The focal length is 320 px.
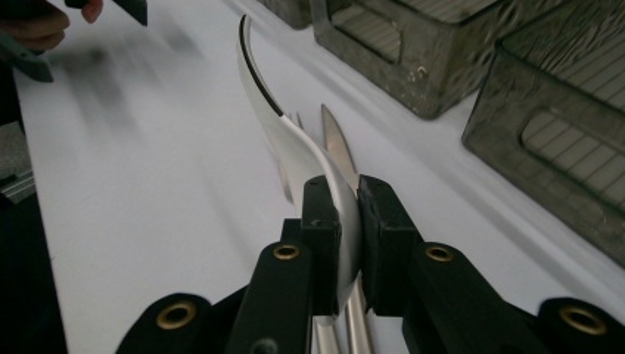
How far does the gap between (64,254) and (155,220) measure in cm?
6.2

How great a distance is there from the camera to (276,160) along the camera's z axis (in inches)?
9.21

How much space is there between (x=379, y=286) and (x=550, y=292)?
0.476 feet

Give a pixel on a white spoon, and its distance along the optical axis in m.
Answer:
[295,139], 0.100 m

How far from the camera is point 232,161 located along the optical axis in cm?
23.8

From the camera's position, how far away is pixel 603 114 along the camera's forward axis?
13.5 centimetres

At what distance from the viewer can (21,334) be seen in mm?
228

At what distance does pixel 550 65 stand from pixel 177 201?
28.3 cm

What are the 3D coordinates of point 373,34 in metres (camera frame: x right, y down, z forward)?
(0.059, -0.135, 0.303)

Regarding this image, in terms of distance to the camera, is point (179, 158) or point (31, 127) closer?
point (179, 158)

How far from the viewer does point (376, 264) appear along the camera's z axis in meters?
0.073

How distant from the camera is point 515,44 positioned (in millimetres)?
175

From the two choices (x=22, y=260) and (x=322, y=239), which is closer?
(x=322, y=239)

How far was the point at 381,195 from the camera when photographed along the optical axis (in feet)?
0.284

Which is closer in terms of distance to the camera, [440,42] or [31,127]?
[440,42]

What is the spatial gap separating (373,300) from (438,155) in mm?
167

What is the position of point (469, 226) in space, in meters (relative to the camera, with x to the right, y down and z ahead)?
(0.093, 0.029, 0.189)

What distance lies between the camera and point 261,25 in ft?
1.108
